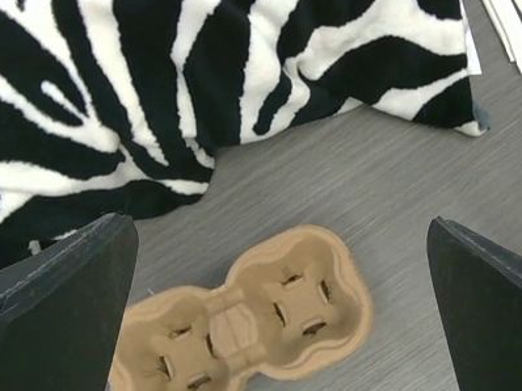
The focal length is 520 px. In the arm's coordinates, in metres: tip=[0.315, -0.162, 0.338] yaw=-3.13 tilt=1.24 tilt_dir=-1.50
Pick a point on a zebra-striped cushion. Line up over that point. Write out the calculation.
Zebra-striped cushion: at (112, 13)
Spot straight below the gripper: (347, 307)
Offset right in the picture ~ -0.155 m
Offset up in the picture ~ 0.202 m
Picture right, in the arm's axes = (cos(yaw), sin(yaw)) = (cos(-3.13), sin(-3.13)) = (-1.000, -0.012)
Picture up, in the arm's axes = (-sin(yaw), cos(yaw)) = (0.012, -1.000)
Move = offset right * picture right + offset up * picture up = -0.155 * (-1.000, -0.012) + 0.202 * (0.012, -1.000) = (0.157, -0.200) m
New position = tip + move = (0.315, -0.162) + (0.157, -0.200) = (0.472, -0.362) m
Length of the move = sqrt(0.157**2 + (-0.200)**2) = 0.254 m
Lined up before the move (within 0.02 m)? 0.254 >= 0.02, so no
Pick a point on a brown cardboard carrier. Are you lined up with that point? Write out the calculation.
Brown cardboard carrier: at (289, 312)
Spot straight below the gripper: (347, 307)
Offset right in the picture ~ -0.051 m
Offset up in the picture ~ -0.001 m
Picture right, in the arm's axes = (cos(yaw), sin(yaw)) = (cos(-3.13), sin(-3.13)) = (-1.000, -0.012)
Picture up, in the arm's axes = (-sin(yaw), cos(yaw)) = (0.012, -1.000)
Move = offset right * picture right + offset up * picture up = -0.051 * (-1.000, -0.012) + (-0.001) * (0.012, -1.000) = (0.051, 0.002) m
New position = tip + move = (0.315, -0.162) + (0.051, 0.002) = (0.366, -0.160) m
Length of the move = sqrt(0.051**2 + 0.002**2) = 0.051 m
Lined up (within 0.02 m)? 0.051 >= 0.02, so no
